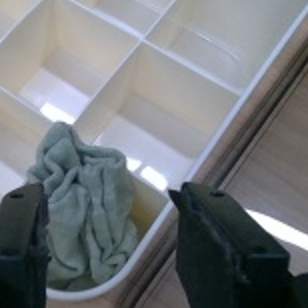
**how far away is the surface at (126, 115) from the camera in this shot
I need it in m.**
Somewhere near 0.261 m.

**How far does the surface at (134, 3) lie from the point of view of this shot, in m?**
0.296 m, roughly.

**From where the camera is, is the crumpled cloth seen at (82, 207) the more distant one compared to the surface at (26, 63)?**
No.

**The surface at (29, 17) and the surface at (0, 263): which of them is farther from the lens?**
the surface at (29, 17)

